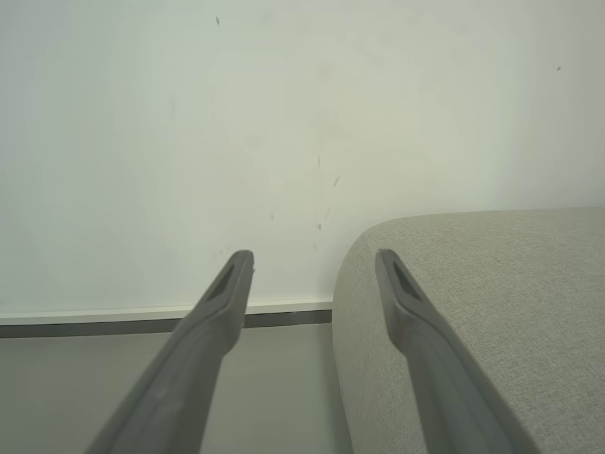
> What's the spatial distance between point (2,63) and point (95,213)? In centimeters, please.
25.0 centimeters
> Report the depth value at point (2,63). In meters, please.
0.467 meters
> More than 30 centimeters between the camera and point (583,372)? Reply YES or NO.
NO
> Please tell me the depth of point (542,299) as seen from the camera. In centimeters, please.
25.0 centimeters
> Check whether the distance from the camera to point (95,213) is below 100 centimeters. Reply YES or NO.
YES
